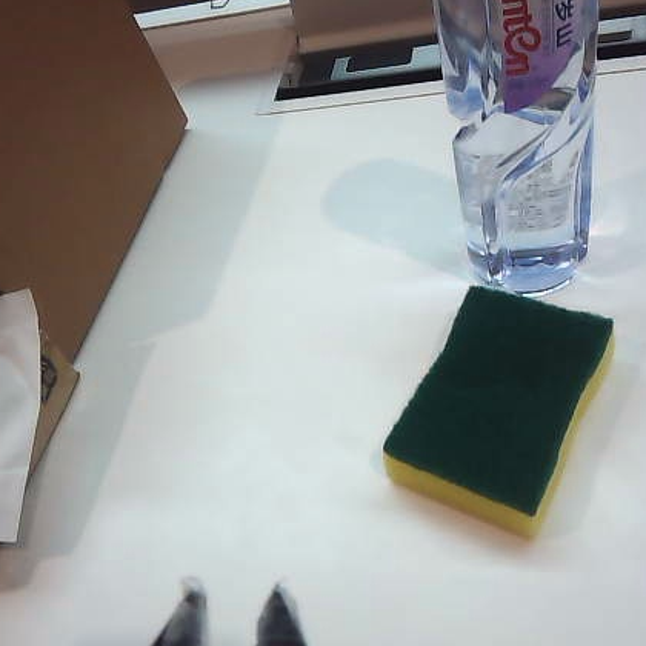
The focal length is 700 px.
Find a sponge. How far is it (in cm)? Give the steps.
Pixel: (503, 402)
Edge pixels: (453, 506), (541, 301)
Apparent span = √((541 - 453)² + (506 - 301)²) = 223 px
Real span ≈ 10.5 cm
Distance from the camera = focal length · real span / apparent span = 700 · 10.5 / 223 = 33.0 cm
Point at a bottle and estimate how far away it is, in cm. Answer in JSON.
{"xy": [520, 109], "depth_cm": 28.2}
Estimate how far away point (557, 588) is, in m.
0.283
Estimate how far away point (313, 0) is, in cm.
57.5
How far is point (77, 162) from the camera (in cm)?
43.2
